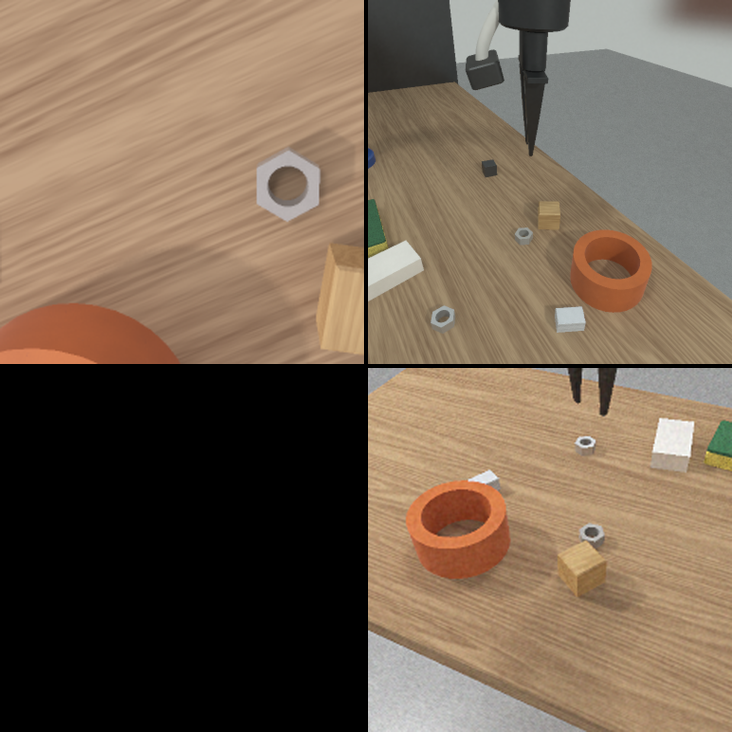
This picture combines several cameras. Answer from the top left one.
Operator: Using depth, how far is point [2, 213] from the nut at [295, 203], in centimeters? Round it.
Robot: It comes to 13 cm.
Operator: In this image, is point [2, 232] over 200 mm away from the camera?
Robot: yes
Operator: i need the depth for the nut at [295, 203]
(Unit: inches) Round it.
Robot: Looks like 10 in.
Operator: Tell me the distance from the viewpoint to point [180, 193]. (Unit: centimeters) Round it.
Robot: The camera is 27 cm from point [180, 193].
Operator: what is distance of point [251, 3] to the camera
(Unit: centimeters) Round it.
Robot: Estimated at 25 cm.
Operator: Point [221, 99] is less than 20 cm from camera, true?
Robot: no
